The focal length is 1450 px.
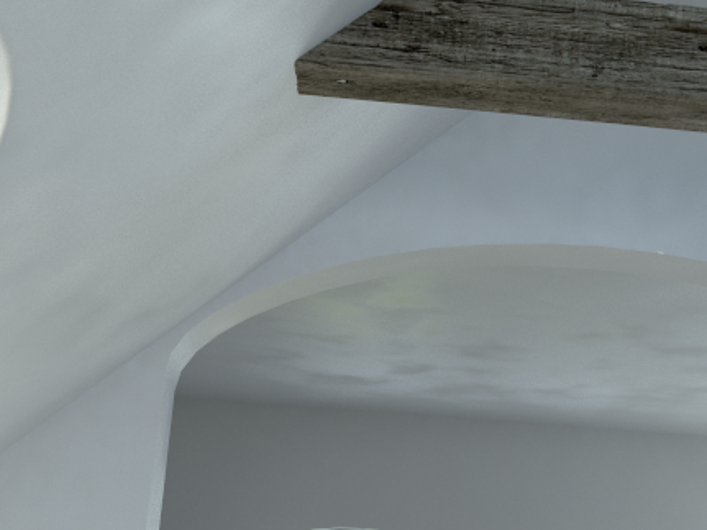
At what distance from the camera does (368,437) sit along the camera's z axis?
952 cm

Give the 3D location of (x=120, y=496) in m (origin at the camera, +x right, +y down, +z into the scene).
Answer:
(-0.66, 0.67, 4.29)

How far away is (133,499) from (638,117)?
1.88 m

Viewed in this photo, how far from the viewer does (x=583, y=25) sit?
3322 mm

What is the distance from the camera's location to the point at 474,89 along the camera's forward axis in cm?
335

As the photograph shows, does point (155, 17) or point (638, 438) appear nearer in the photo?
point (155, 17)

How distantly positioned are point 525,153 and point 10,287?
6.02ft

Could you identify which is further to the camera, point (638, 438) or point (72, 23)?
point (638, 438)

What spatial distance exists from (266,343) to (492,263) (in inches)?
128

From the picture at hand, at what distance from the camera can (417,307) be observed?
22.2 feet

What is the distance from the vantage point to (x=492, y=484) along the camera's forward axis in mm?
9426

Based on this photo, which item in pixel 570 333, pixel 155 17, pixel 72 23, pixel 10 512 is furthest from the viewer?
pixel 570 333

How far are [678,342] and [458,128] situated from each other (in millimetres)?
2846

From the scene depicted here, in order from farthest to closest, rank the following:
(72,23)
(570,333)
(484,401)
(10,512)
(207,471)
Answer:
1. (207,471)
2. (484,401)
3. (570,333)
4. (10,512)
5. (72,23)

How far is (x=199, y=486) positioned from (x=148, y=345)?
204 inches

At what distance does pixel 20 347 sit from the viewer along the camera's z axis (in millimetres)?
3687

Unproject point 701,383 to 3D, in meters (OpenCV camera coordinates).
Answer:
(1.92, 0.65, 7.90)

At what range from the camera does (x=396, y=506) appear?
9.40m

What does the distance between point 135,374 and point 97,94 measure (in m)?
1.71

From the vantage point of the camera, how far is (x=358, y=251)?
4.48m

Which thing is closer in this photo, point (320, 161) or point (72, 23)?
point (72, 23)

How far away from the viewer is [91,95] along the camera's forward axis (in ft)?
9.18

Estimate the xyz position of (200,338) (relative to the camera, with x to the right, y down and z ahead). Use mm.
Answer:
(-464, 229, 4580)
